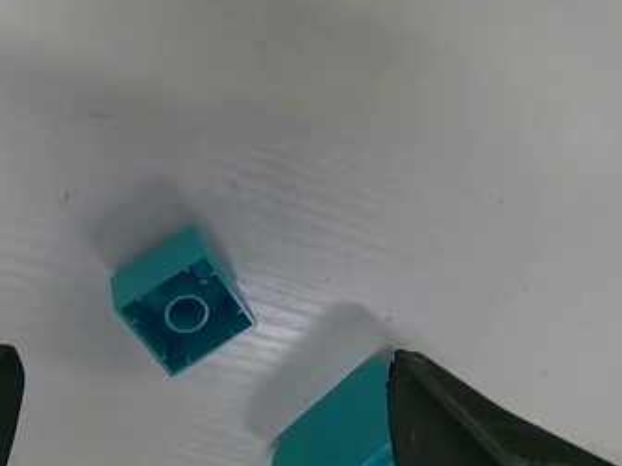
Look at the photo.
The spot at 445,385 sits 120 mm from the camera.
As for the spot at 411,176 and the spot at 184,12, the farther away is the spot at 411,176.
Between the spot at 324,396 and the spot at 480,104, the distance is 115 mm.
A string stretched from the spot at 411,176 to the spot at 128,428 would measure 130 mm.
